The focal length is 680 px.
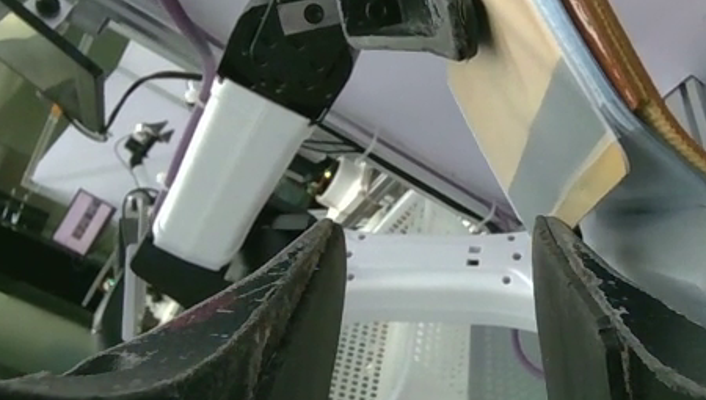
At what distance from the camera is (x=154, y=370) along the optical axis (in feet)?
0.243

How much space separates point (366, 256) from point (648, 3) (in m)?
0.380

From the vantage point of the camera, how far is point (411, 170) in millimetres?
804

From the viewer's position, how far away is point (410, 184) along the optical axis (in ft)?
2.647

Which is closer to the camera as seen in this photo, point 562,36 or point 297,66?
point 562,36

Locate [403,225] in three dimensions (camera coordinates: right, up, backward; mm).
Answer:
(69, -32, -902)

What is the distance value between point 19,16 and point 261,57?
366mm

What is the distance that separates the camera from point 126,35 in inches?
29.64

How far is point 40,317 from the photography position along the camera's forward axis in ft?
15.848

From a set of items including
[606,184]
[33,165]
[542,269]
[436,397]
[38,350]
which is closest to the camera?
[606,184]

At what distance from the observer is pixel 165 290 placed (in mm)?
486

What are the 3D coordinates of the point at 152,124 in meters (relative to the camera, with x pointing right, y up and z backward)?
(-1.070, 0.419, -3.868)

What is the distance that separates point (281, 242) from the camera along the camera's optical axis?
512 mm

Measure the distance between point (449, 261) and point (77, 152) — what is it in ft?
12.180

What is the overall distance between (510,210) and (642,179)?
742 mm

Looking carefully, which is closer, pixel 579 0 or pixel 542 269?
pixel 579 0

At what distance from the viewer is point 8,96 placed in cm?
429.2

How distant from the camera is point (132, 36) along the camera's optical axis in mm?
752

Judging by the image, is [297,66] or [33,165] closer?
[297,66]

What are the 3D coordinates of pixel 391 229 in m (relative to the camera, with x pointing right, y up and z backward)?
(0.054, -0.039, -0.921)

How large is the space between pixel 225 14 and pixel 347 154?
20.3 centimetres

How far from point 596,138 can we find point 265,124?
287 mm

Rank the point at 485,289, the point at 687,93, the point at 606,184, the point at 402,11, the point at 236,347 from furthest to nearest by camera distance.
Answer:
the point at 687,93 → the point at 485,289 → the point at 402,11 → the point at 606,184 → the point at 236,347
